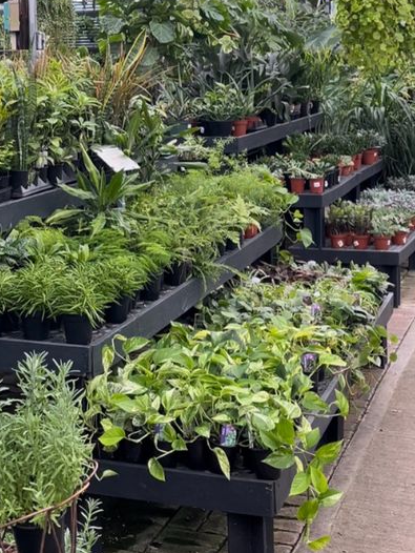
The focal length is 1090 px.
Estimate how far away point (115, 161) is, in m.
4.750
